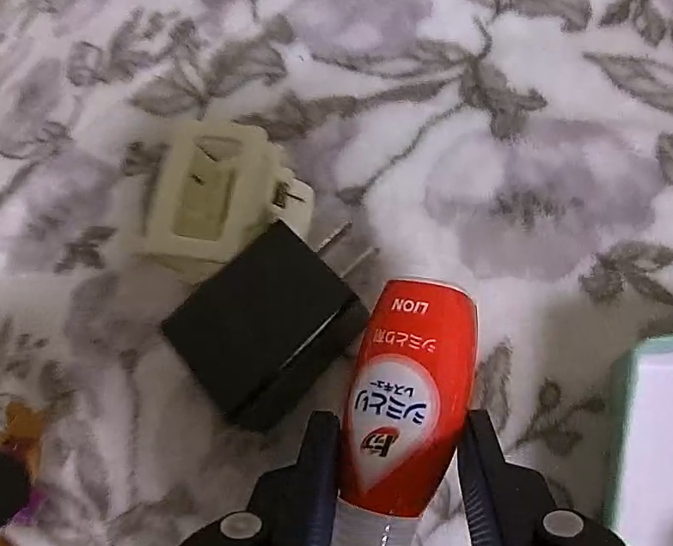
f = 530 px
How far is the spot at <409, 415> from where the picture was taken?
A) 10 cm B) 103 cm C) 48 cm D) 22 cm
A
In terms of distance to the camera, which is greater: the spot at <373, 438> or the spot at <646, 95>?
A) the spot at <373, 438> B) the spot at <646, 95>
B
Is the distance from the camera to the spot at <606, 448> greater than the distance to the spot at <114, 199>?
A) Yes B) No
B
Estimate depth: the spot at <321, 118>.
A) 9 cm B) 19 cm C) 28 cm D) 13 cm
B
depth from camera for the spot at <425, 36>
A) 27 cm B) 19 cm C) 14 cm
B
